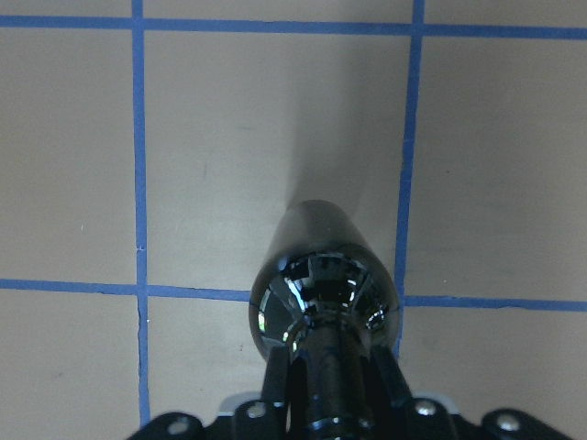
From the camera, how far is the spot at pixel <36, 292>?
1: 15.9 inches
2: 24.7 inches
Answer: 1
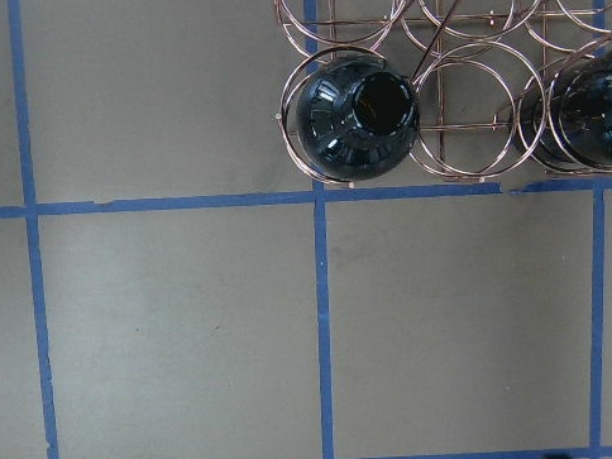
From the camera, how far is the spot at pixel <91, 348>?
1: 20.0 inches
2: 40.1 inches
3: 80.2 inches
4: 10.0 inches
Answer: 1
